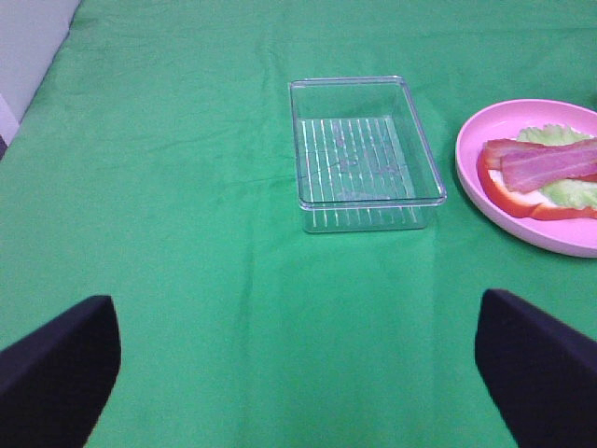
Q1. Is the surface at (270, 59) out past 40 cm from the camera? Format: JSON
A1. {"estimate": true}

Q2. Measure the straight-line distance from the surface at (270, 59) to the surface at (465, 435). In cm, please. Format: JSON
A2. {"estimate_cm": 50.3}

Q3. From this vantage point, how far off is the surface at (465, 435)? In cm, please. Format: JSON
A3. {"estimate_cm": 33.0}

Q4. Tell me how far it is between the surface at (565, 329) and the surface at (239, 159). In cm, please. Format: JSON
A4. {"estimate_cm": 43.7}

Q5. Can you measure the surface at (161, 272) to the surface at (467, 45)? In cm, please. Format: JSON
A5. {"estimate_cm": 53.4}

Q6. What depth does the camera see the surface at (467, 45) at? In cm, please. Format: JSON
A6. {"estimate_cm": 67.0}

